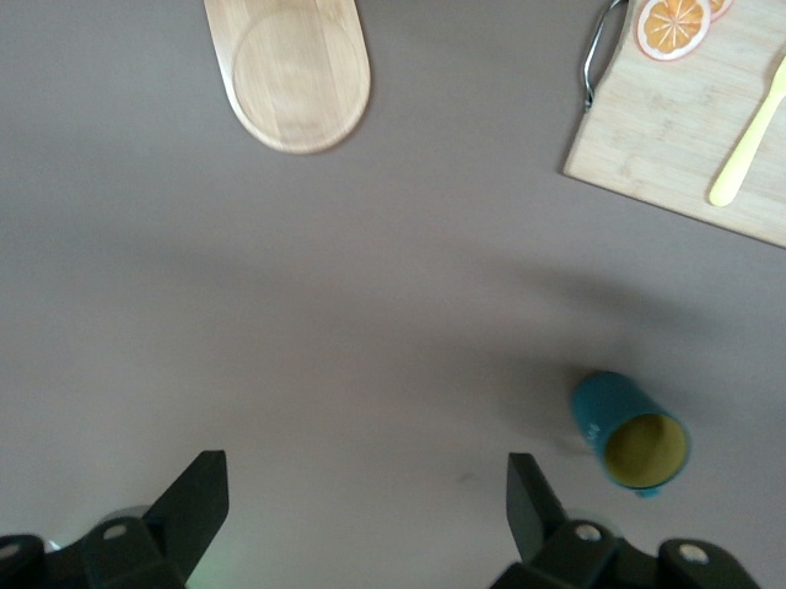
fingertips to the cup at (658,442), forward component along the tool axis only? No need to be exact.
Something like 28 cm.
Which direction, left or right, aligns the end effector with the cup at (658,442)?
Right.
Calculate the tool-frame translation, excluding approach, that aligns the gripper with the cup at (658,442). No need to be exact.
It's 26 cm right and 10 cm down.
